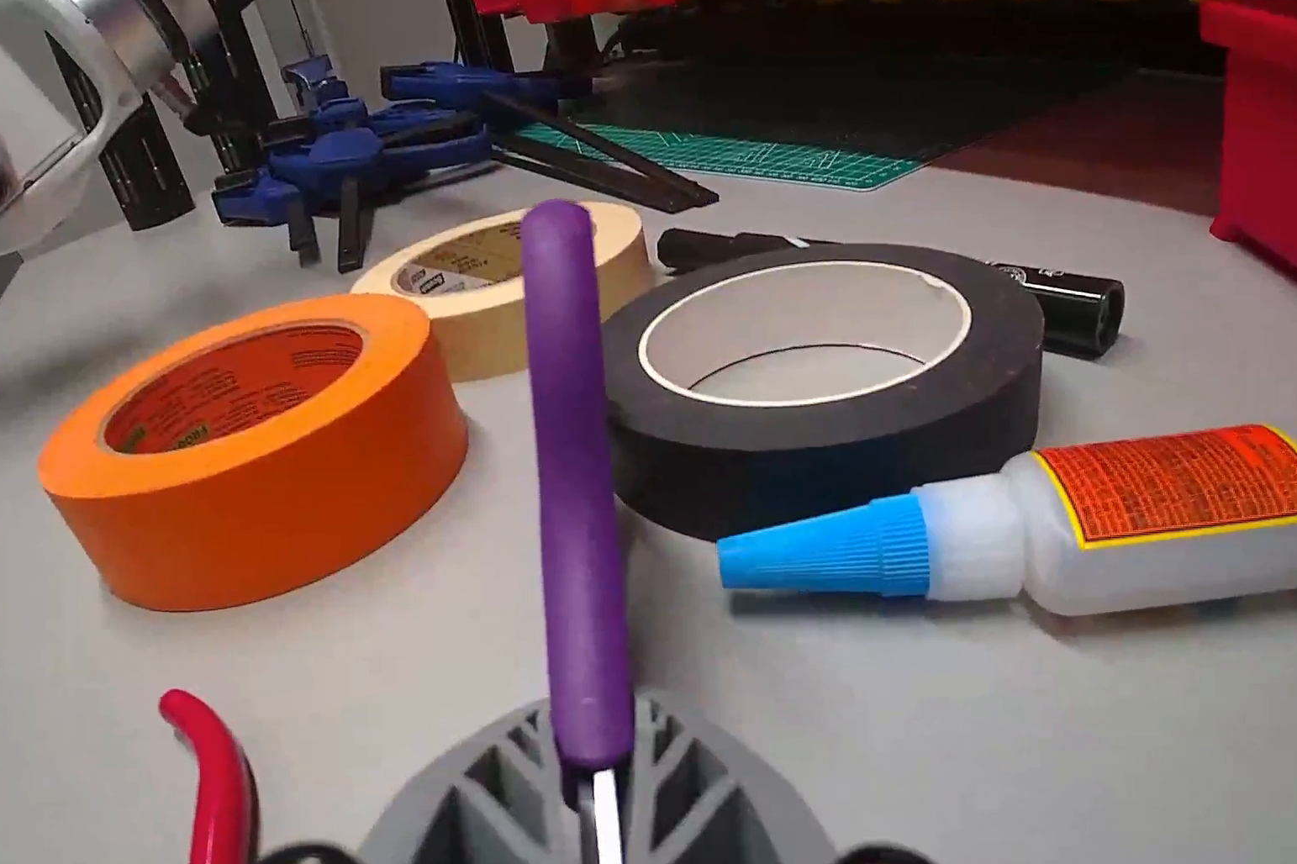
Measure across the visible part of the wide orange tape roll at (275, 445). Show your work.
Real size ≈ 10.2 cm
Edge pixels: (72, 530), (448, 379)
Apparent size = sqrt((448 - 72)^2 + (530 - 379)^2) = 405 px
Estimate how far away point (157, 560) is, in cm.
19.2
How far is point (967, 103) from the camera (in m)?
0.444
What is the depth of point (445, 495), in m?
0.220
